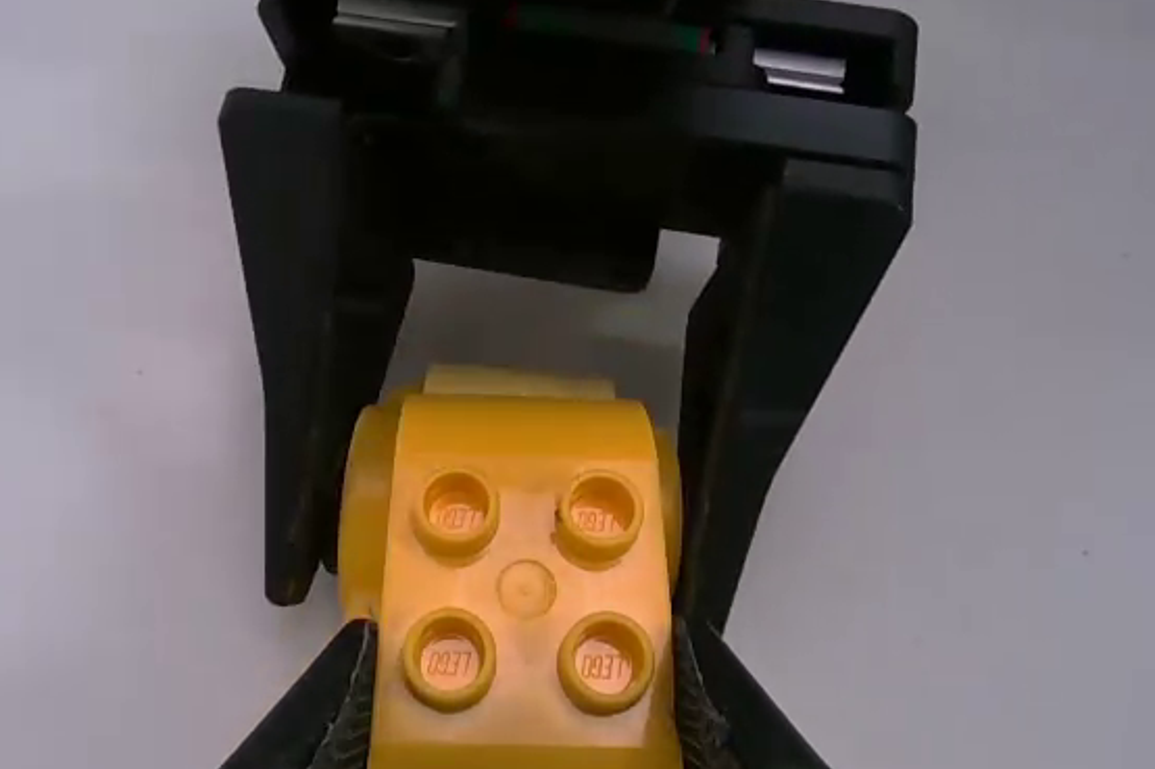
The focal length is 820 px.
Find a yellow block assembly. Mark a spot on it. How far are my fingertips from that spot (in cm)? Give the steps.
Where the fingertips would meet: at (509, 667), depth: about 9.5 cm
Yellow block assembly: at (509, 522), depth: about 9.2 cm
Forward = object depth - fingertip depth = 9.2 - 9.5 = -0.3 cm
Right of the fingertips: about 0.0 cm
Down from the fingertips: about -1.8 cm
Distance = sqrt(forward^2 + right^2 + down^2) = sqrt((-0.3)^2 + 0.0^2 + (-1.8)^2) = 1.8 cm
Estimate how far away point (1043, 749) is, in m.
0.142
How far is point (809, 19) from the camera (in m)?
0.120
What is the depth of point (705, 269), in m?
0.205
